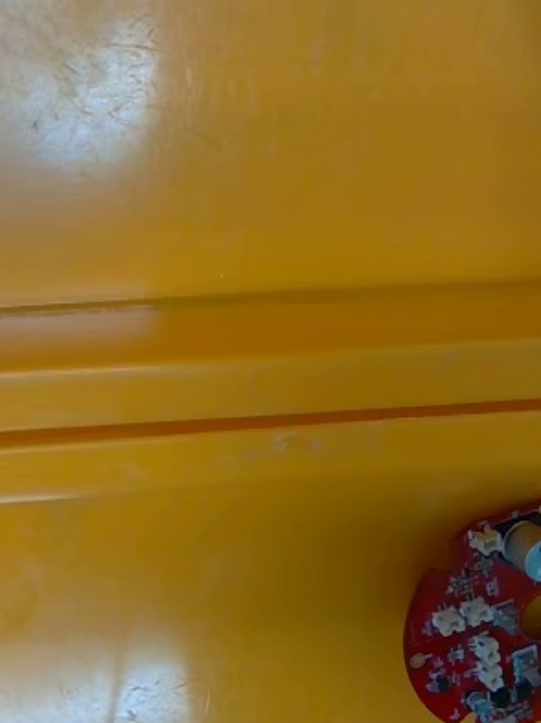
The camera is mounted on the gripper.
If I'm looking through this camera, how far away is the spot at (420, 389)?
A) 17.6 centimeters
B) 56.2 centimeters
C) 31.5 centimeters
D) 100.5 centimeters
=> A)
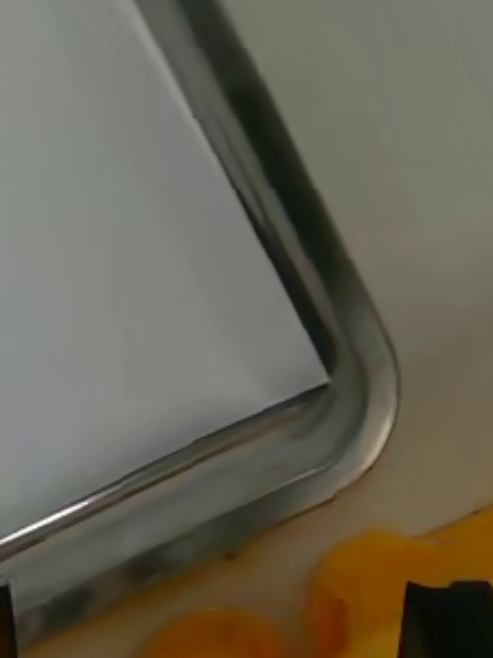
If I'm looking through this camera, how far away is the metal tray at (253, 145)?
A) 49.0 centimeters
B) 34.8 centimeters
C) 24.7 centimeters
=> C)
